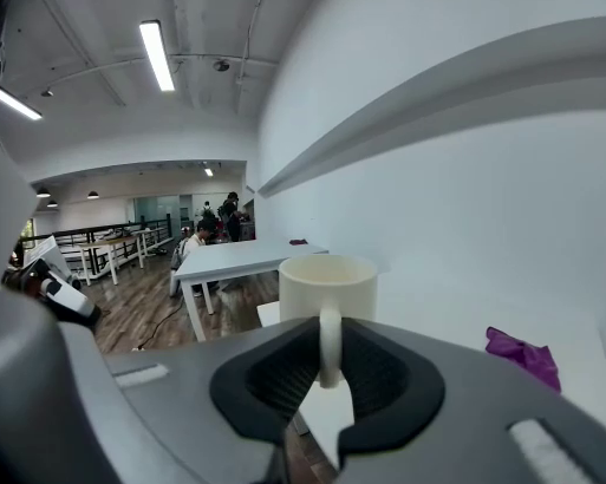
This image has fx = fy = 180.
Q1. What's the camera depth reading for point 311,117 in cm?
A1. The depth is 102.4 cm.

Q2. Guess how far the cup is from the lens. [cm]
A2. Close to 11.3 cm.

